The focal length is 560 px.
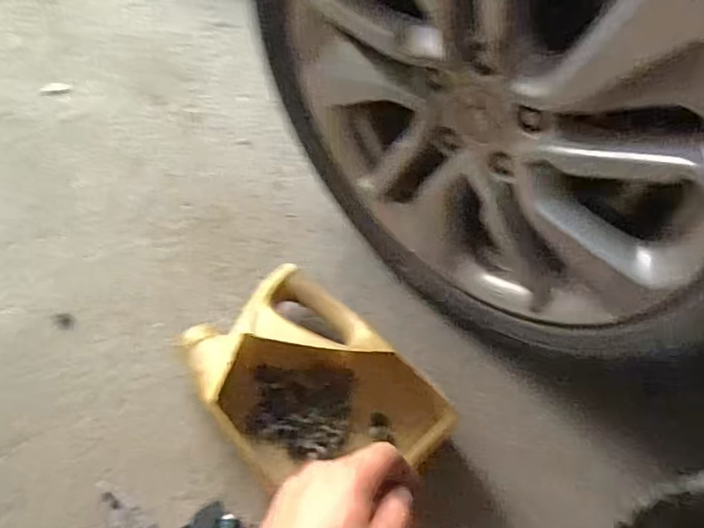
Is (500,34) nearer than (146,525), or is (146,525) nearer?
(500,34)

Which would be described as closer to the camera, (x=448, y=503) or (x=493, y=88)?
(x=493, y=88)

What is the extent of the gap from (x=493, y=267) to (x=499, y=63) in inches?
9.91

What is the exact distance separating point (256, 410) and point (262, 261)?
0.740ft

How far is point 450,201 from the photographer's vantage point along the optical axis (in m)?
0.64

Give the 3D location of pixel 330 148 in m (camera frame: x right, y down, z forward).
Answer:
(-0.028, -0.146, 0.710)

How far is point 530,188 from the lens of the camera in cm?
53.2

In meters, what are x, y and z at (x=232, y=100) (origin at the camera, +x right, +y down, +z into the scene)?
(-0.207, -0.283, 0.971)

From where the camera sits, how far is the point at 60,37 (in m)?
1.01

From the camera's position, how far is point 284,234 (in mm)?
824

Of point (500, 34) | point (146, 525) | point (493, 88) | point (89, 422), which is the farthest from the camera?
point (89, 422)

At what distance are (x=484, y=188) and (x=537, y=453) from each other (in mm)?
331

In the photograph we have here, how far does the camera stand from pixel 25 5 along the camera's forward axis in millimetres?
1039

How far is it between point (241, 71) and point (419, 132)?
1.738ft

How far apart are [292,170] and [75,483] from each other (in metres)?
0.52

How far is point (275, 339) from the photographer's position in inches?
26.07

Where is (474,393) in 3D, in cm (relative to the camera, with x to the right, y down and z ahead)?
(15.4, 16.4, 70.8)

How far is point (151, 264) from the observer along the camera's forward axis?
2.537 feet

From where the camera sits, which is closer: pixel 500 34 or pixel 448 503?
pixel 500 34

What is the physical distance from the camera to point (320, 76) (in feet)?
2.11

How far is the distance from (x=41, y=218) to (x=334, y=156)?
41.5 centimetres

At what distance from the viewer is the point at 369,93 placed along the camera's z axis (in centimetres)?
61.8

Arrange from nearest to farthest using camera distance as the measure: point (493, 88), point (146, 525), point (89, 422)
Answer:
point (493, 88), point (146, 525), point (89, 422)
